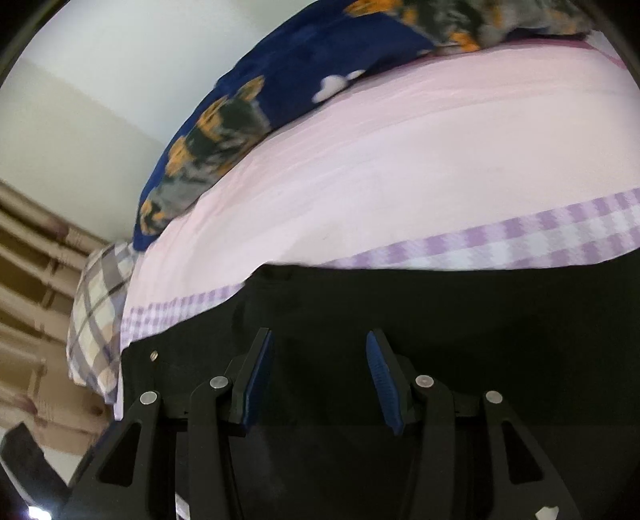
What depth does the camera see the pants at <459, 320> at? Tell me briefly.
Roughly 4.2 inches from the viewpoint.
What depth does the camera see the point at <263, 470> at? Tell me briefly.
Roughly 4.7 inches from the viewpoint.
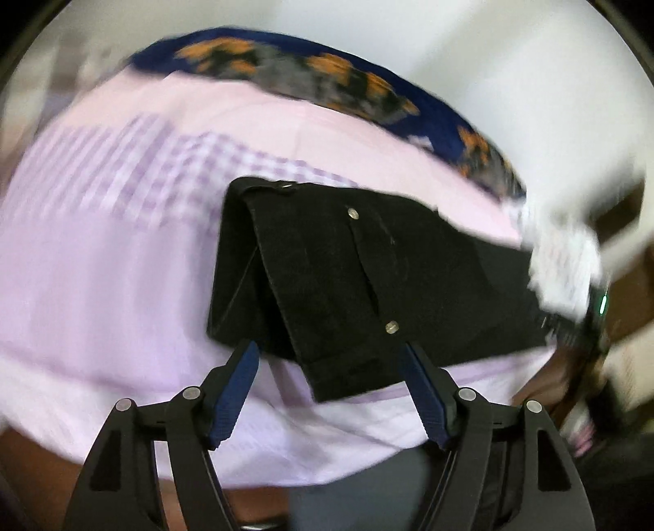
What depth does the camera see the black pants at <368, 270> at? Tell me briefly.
Roughly 8.5 inches from the viewpoint.
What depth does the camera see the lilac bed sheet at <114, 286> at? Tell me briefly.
Roughly 5.2 inches from the viewpoint.
